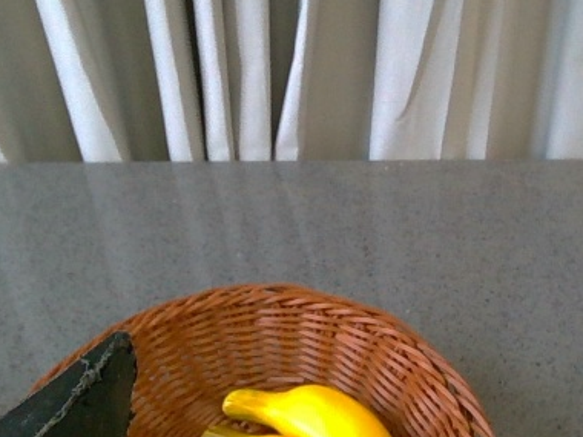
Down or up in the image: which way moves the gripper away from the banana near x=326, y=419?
up
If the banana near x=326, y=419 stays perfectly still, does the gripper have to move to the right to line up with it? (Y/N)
N
